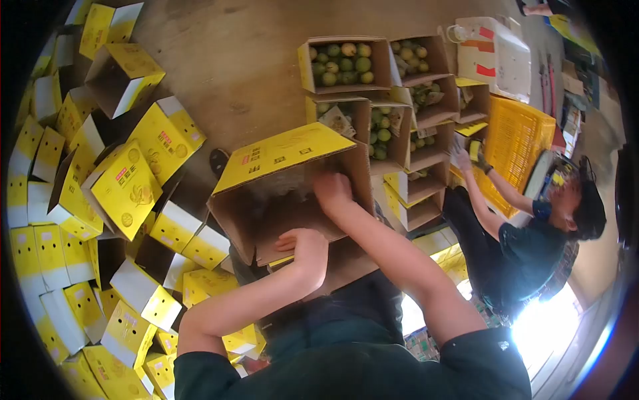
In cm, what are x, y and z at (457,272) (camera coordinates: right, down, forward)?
(120.5, 67.2, 140.7)

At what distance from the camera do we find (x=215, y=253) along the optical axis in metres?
0.829

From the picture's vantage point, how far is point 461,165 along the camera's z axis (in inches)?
30.12

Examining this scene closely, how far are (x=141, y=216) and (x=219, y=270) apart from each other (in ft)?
1.663

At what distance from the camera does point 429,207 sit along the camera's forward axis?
44.04 inches

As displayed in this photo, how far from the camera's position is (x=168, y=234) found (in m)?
0.703

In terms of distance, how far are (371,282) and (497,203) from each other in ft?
3.133

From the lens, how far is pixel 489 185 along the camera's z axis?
89.9 cm

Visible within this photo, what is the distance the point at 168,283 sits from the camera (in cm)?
64.9

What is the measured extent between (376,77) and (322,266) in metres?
0.685

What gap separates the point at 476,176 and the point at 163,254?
181.0 centimetres

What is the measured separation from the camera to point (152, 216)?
0.722m

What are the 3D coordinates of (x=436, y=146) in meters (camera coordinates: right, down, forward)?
(0.587, -0.252, 0.890)

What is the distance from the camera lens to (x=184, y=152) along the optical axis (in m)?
0.631

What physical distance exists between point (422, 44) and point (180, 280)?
1567 mm

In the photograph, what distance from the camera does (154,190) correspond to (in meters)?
0.622

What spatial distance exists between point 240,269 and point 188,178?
53.1cm

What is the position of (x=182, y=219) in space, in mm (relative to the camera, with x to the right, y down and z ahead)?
(-564, 97, 694)
